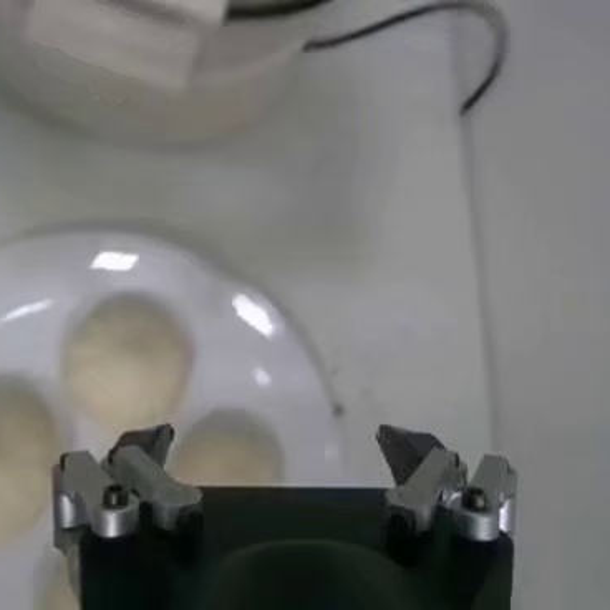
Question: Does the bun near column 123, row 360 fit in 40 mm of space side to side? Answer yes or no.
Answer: no

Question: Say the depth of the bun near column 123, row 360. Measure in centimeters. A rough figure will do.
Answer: 34

